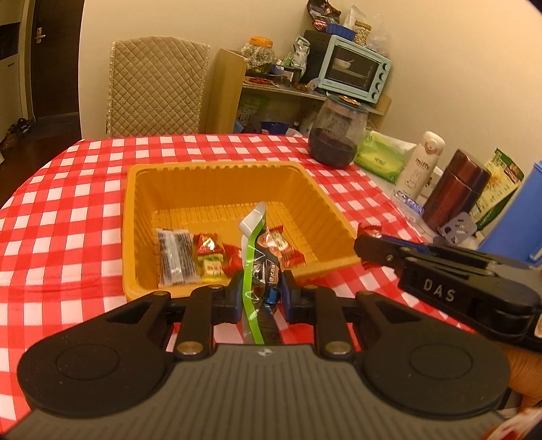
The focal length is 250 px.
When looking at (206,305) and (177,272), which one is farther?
(177,272)

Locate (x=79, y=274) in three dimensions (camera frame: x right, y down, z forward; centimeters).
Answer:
(-22.3, 7.4, 24.0)

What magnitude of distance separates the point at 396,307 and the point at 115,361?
93 millimetres

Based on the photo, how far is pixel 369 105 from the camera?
1.338m

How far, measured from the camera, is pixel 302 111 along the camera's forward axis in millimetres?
1480

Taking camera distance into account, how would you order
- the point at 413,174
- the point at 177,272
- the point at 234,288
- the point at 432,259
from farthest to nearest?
the point at 413,174, the point at 177,272, the point at 432,259, the point at 234,288

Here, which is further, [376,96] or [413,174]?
[376,96]

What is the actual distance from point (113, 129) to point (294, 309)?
116.0 centimetres

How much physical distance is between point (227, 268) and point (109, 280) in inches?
5.73

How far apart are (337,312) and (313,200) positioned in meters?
0.314

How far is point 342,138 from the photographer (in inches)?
21.93

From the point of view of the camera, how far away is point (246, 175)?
1.303 feet

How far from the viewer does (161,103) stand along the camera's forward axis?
0.985 m

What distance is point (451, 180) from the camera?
18.45 inches

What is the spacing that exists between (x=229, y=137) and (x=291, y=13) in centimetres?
108.0

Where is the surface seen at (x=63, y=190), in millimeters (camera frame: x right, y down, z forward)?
(-342, -40, 330)

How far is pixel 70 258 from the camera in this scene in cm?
25.2

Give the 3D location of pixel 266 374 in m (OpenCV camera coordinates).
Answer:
(0.000, 0.037, 0.050)

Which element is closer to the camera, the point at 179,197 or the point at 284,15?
the point at 179,197

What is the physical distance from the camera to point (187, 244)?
0.303 metres

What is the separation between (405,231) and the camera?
0.470m

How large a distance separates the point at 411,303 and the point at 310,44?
1327mm

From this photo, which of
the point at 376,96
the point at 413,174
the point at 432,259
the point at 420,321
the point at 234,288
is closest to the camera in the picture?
the point at 420,321
